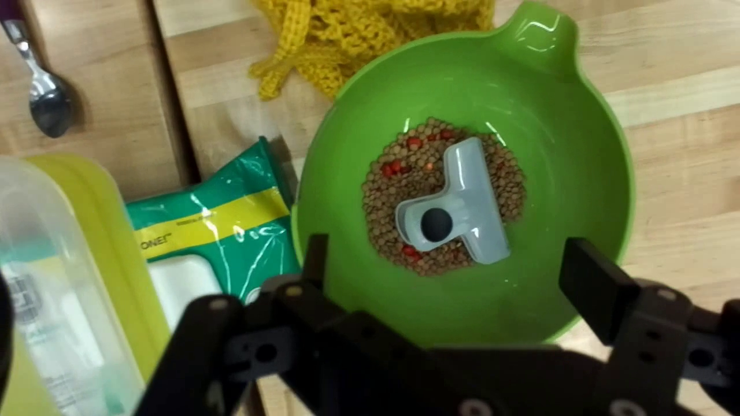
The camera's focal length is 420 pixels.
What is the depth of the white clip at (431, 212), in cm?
29.2
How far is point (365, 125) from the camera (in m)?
0.279
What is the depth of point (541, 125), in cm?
27.8
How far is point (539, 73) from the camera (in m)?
0.243
